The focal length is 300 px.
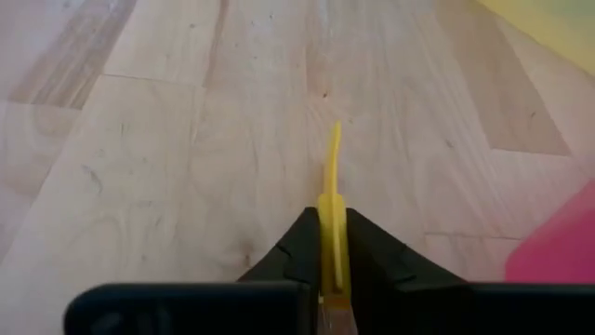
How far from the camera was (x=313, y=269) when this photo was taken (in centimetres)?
6.4

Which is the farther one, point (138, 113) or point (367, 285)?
point (138, 113)

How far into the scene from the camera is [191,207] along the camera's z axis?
0.107 m

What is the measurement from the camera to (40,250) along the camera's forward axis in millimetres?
91

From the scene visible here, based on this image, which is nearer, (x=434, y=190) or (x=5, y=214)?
(x=5, y=214)

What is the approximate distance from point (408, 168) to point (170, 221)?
0.317 feet

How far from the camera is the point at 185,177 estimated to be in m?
0.111

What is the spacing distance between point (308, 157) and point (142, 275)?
0.072 m

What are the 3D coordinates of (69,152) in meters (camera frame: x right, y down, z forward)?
(-0.081, -0.006, 0.105)

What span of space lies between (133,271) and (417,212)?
0.104m

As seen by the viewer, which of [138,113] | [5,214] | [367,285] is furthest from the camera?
[138,113]

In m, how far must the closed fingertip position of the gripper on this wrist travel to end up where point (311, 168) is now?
0.024

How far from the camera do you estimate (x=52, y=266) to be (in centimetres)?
9.1

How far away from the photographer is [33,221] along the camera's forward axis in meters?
0.094

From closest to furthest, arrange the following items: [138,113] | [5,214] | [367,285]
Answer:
[367,285]
[5,214]
[138,113]

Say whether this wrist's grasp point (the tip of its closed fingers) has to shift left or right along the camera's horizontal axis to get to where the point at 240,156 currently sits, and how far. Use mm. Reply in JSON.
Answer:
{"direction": "left", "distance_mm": 34}

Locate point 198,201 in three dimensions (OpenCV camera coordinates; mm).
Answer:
(-36, 12, 108)

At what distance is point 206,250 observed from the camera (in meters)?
0.101

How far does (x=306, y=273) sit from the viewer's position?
0.062m

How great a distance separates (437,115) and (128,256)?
0.143 meters

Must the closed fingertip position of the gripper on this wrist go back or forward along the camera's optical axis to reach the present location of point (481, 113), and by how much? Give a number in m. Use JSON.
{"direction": "forward", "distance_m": 0.043}

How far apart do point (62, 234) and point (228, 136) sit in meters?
0.064

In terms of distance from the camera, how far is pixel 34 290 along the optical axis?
0.286 ft

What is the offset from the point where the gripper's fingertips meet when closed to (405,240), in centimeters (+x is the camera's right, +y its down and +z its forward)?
(3.0, 0.8, 0.4)

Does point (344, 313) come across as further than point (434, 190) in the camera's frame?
No

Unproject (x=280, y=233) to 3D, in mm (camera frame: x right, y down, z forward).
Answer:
(-7, 23, 109)

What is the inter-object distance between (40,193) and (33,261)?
0.072 ft
